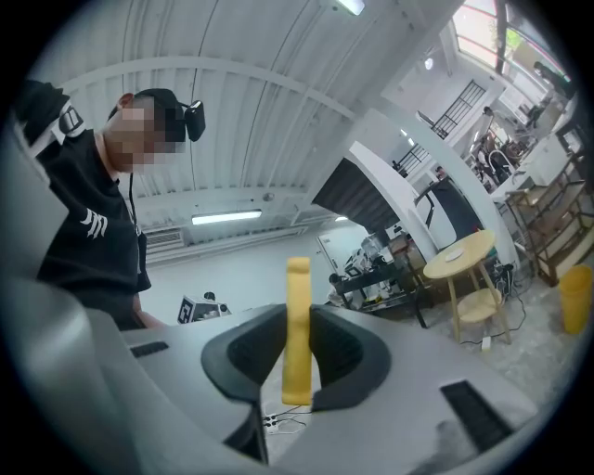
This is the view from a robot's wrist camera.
In camera coordinates, pixel [295, 190] has a depth of 2.70 m.
Pixel [385, 245] lies at roughly 2.58 m from the camera.
Looking through the camera, pixel [175, 269] is about 2.44 m away.
In this photo, of pixel [363, 244] and pixel [242, 169], the one closer to the camera is pixel [242, 169].
Out of pixel [428, 237] and pixel [197, 308], closest to the camera is pixel [197, 308].
